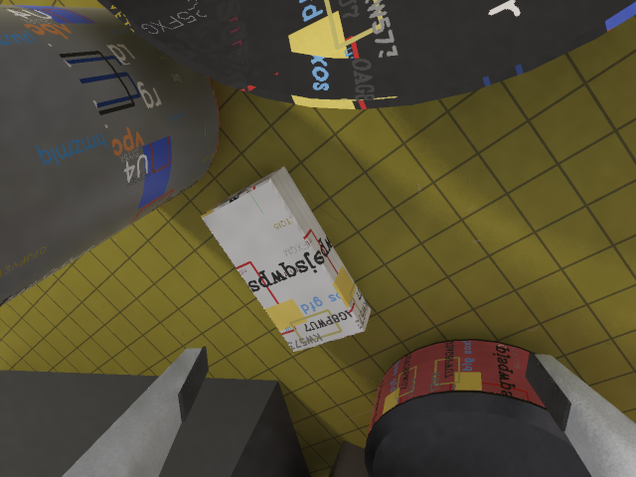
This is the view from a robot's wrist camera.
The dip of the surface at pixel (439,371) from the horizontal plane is 90 degrees.
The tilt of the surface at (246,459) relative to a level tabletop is 90 degrees.
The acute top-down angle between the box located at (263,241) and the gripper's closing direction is 59 degrees.
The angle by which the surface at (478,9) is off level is 44 degrees.
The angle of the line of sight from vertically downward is 31 degrees.
